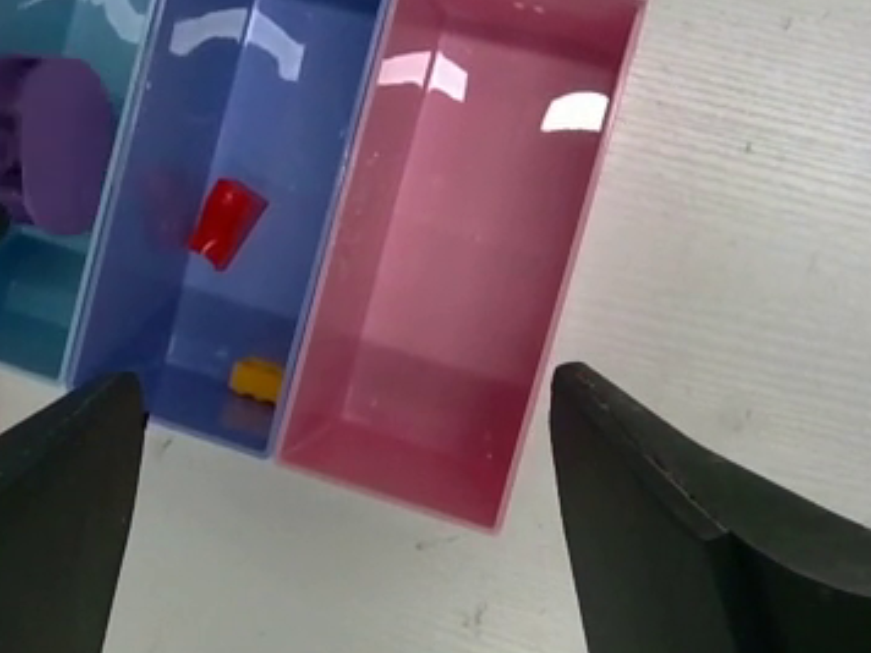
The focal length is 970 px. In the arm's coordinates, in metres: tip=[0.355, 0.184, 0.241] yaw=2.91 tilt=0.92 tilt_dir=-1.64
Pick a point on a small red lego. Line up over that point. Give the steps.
Small red lego: pixel (231, 211)
Going straight down, the gripper lands at: (491, 330)
Error right in the picture ≈ -0.094 m
Error up in the picture ≈ 0.046 m
Picture right, in the arm's axes = (cos(yaw), sin(yaw)) = (cos(2.91), sin(2.91)) = (-0.973, 0.230)
Picture up, in the arm's axes = (-sin(yaw), cos(yaw)) = (-0.230, -0.973)
Move = error right · picture right + error up · picture up = -0.094 · (-0.973, 0.230) + 0.046 · (-0.230, -0.973) = (0.081, -0.066) m
Goal = tip + move = (0.355, 0.184) + (0.081, -0.066) = (0.436, 0.118) m
Distance to move = √(0.081² + (-0.066)²) = 0.104 m
Lined up already (within 0.02 m)? 0.104 ≥ 0.02, so no
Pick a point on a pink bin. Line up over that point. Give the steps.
Pink bin: pixel (502, 52)
Going straight down, the gripper lands at: (491, 330)
Error right in the picture ≈ 0.006 m
Error up in the picture ≈ 0.101 m
Picture right, in the arm's axes = (cos(yaw), sin(yaw)) = (cos(2.91), sin(2.91)) = (-0.973, 0.230)
Picture up, in the arm's axes = (-sin(yaw), cos(yaw)) = (-0.230, -0.973)
Move = error right · picture right + error up · picture up = 0.006 · (-0.973, 0.230) + 0.101 · (-0.230, -0.973) = (-0.029, -0.097) m
Goal = tip + move = (0.355, 0.184) + (-0.029, -0.097) = (0.326, 0.087) m
Distance to move = √((-0.029)² + (-0.097)²) = 0.101 m
Lined up already (within 0.02 m)? 0.101 ≥ 0.02, so no
